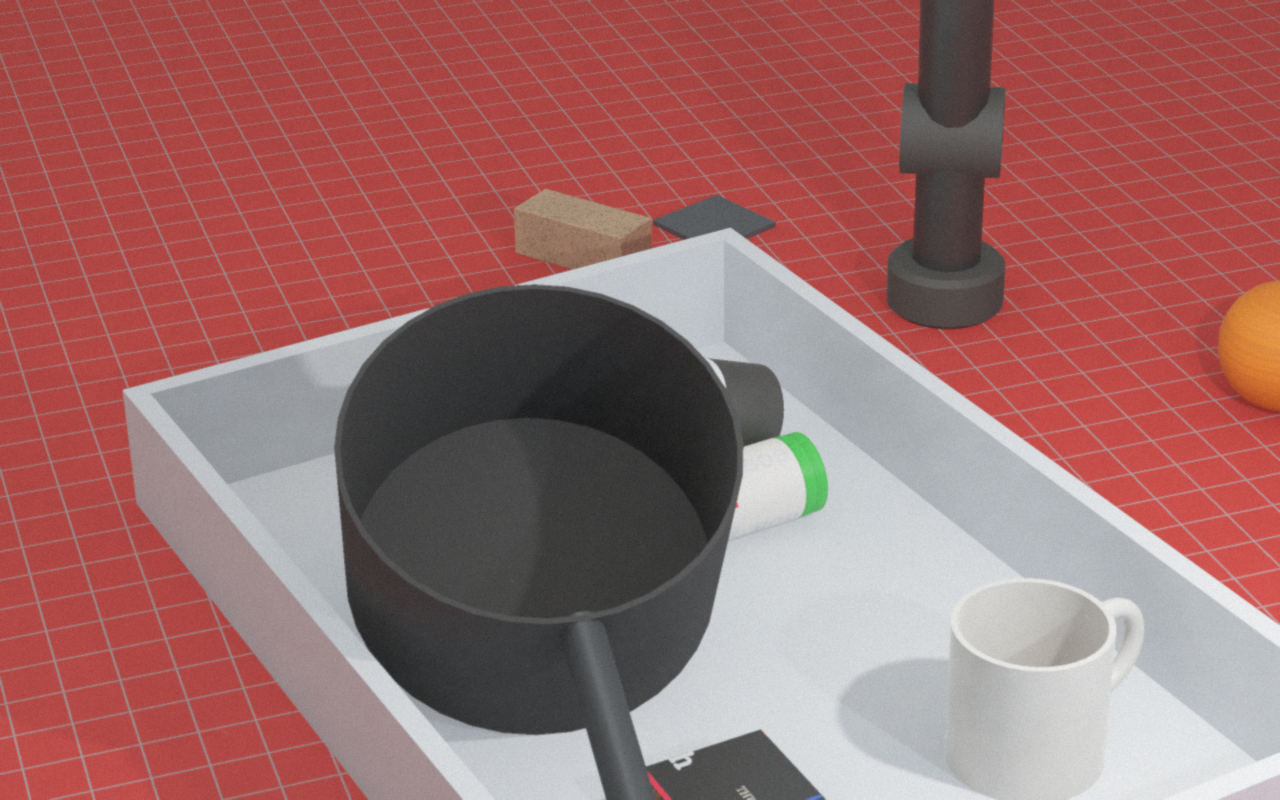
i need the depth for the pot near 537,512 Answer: 1.44 m
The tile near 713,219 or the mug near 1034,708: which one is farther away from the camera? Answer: The tile
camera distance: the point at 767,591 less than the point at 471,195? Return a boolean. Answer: True
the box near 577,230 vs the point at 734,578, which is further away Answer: The box near 577,230
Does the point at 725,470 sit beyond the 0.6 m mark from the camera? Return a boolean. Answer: True
